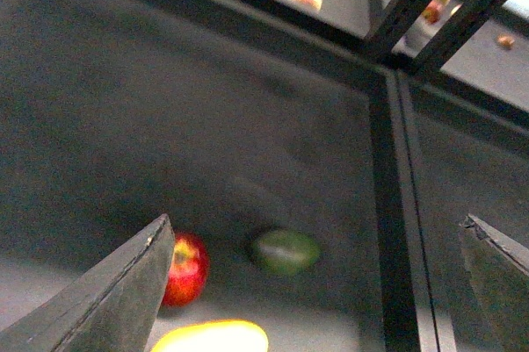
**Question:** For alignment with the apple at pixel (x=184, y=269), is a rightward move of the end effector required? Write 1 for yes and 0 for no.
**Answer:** 0

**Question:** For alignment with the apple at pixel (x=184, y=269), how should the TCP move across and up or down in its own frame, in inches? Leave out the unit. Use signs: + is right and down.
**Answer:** [-4.2, 8.5]

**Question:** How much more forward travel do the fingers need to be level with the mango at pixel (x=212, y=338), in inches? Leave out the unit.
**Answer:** 4.5

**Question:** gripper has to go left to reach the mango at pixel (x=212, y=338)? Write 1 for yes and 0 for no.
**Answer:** 1

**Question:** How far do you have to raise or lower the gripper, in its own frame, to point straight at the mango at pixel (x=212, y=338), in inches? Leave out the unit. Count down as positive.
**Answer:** 9.7

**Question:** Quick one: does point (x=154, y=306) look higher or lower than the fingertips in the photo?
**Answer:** lower

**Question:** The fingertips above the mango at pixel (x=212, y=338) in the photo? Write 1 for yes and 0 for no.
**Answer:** 1

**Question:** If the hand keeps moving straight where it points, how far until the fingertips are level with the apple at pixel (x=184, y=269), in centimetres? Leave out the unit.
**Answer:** 16.7

